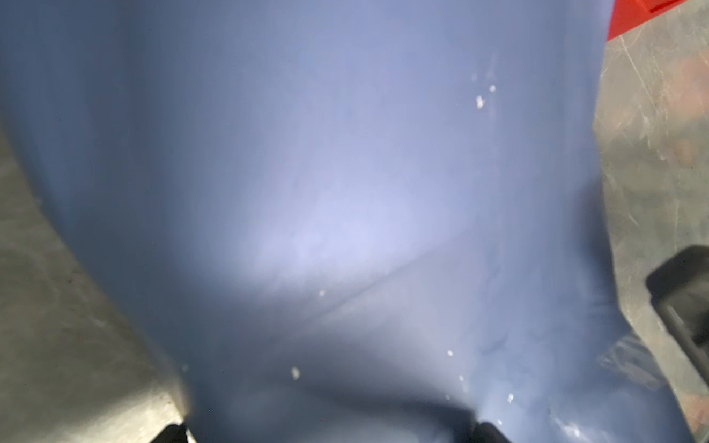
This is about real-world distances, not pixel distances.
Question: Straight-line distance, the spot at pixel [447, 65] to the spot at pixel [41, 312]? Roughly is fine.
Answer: 0.13 m

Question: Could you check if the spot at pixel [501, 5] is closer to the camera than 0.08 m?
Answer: yes

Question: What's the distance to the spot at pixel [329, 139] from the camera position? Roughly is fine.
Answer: 0.05 m

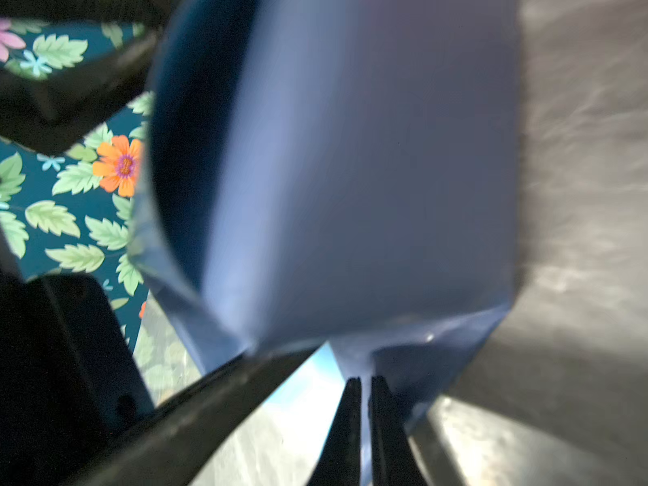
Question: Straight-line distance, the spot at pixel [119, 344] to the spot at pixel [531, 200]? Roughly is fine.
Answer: 0.14 m

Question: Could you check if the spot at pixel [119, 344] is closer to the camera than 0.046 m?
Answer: no

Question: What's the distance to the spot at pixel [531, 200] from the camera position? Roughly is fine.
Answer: 0.07 m

